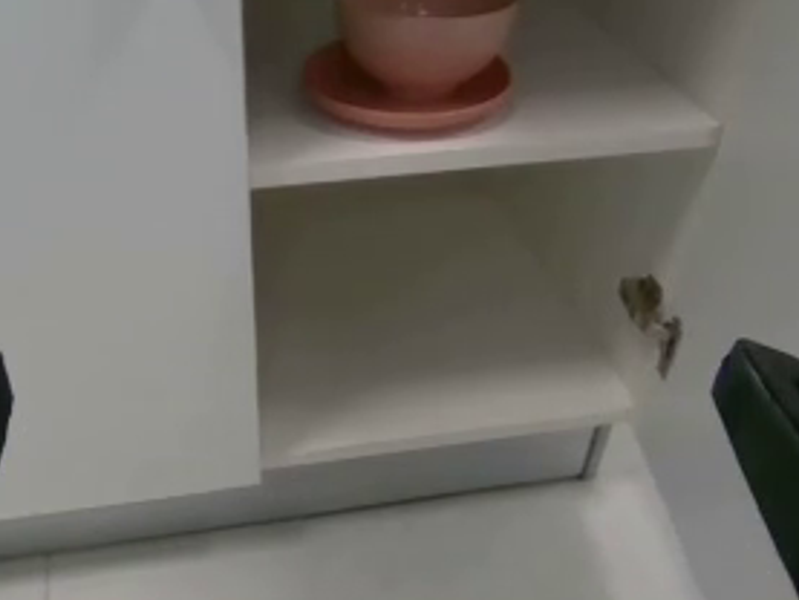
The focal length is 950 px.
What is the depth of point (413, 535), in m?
0.903
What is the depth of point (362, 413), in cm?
87.7
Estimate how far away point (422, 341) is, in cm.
94.2
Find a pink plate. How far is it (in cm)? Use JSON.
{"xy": [347, 93], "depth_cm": 71.7}
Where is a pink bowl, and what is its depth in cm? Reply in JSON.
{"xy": [425, 21], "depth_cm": 67.5}
